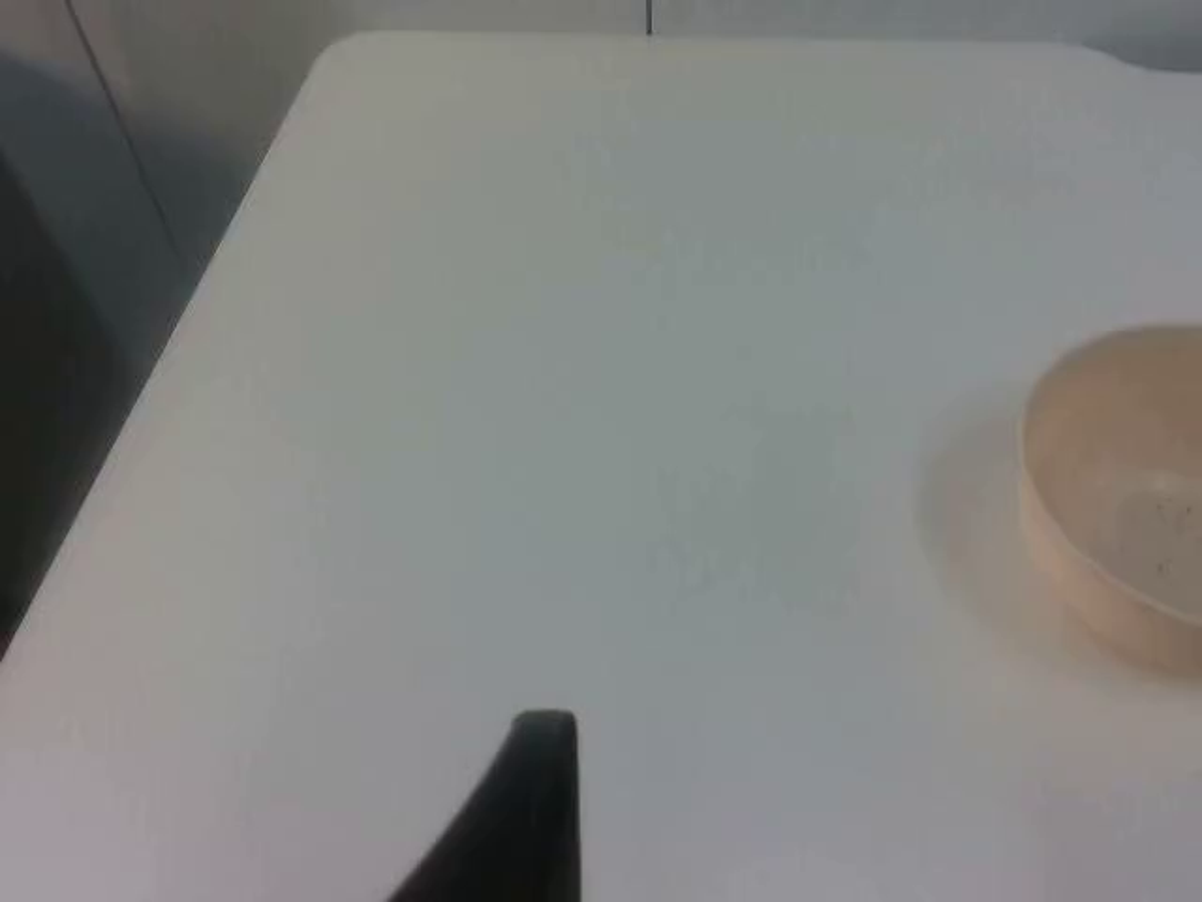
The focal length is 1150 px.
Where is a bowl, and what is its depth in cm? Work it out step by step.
Pixel: (1112, 418)
Endpoints: (1111, 335), (1111, 645)
Span in the image = 645 - 335 = 310 px
Actual span ≈ 12.4 cm
Depth = focal length * actual span / span in the image = 1150 * 12.4 / 310 = 46.0 cm
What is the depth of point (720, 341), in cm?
56.3
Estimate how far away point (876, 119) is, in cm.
67.8
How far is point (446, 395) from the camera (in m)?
0.546
